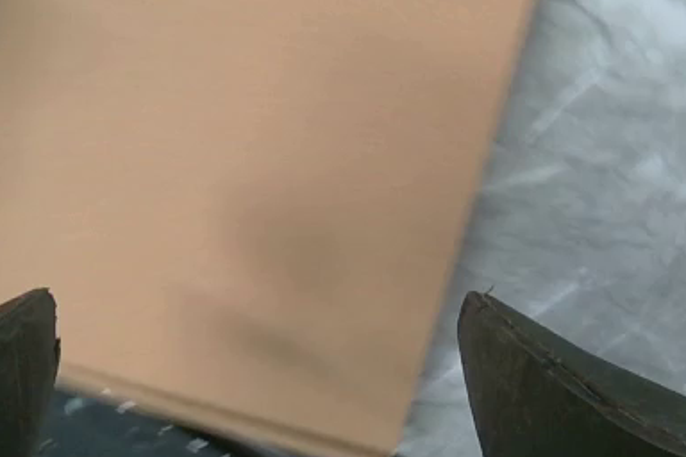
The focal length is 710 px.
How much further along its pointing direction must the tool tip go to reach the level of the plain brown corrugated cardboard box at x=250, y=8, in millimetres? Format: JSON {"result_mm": 92}
